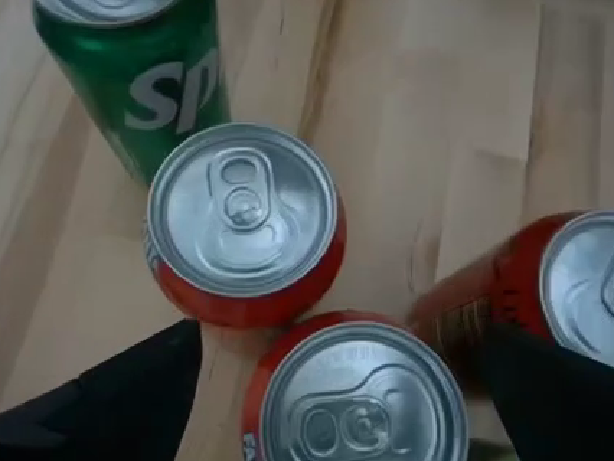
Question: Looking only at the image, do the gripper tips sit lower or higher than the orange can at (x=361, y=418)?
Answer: higher

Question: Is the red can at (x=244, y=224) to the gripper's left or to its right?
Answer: left

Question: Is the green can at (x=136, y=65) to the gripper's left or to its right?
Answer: left

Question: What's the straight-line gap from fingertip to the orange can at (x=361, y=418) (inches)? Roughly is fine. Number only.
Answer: 1

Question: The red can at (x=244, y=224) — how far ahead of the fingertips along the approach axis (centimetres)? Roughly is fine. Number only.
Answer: 3

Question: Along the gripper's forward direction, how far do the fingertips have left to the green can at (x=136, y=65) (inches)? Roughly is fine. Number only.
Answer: 3

